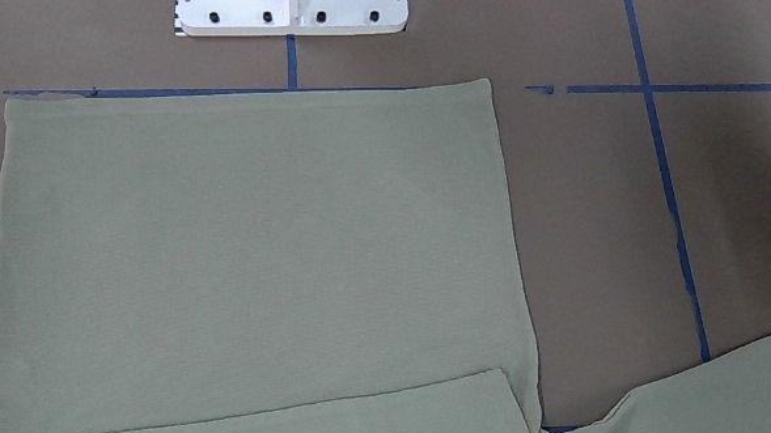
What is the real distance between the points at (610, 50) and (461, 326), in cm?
40.8
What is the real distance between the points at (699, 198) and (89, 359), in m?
0.65
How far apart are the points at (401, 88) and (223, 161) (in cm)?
21.8
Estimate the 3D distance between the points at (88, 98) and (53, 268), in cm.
20.9
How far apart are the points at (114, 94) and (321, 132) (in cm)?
23.1
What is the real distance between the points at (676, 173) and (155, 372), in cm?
58.8
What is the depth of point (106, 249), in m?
0.91
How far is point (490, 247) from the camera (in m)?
0.93
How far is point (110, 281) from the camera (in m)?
0.89
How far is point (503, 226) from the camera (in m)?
0.93
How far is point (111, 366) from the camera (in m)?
0.85
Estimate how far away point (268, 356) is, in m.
0.87
